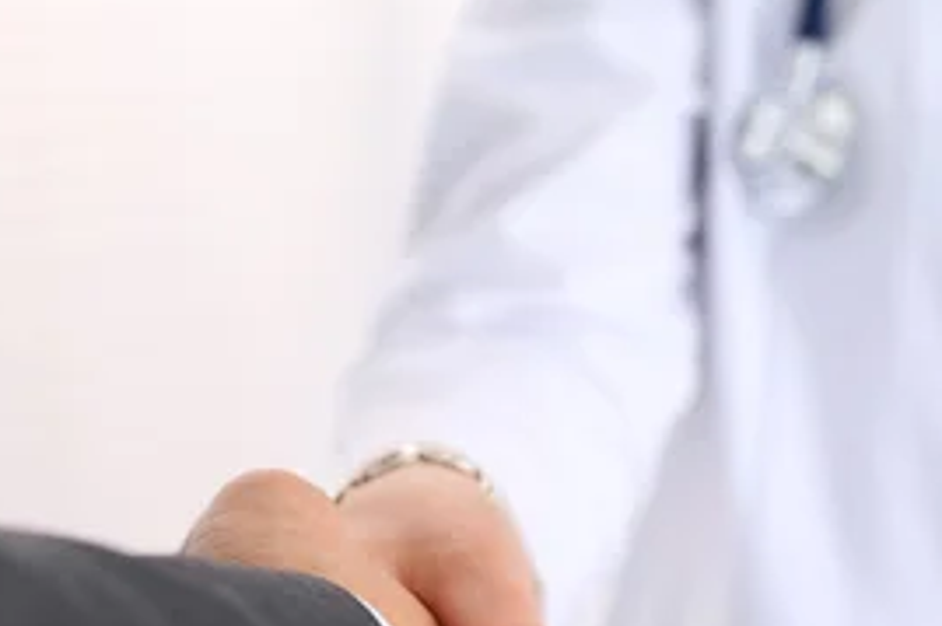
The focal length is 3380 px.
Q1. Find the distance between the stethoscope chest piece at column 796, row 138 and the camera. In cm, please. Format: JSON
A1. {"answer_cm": 125}

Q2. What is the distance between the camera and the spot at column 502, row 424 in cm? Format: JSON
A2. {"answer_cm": 119}

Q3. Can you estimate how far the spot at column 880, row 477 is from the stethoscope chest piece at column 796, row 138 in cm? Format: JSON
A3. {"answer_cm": 13}

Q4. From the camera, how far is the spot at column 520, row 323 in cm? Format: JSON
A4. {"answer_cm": 123}

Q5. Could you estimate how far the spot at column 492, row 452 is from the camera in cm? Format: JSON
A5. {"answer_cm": 117}

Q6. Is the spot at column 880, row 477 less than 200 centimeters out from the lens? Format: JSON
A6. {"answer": true}

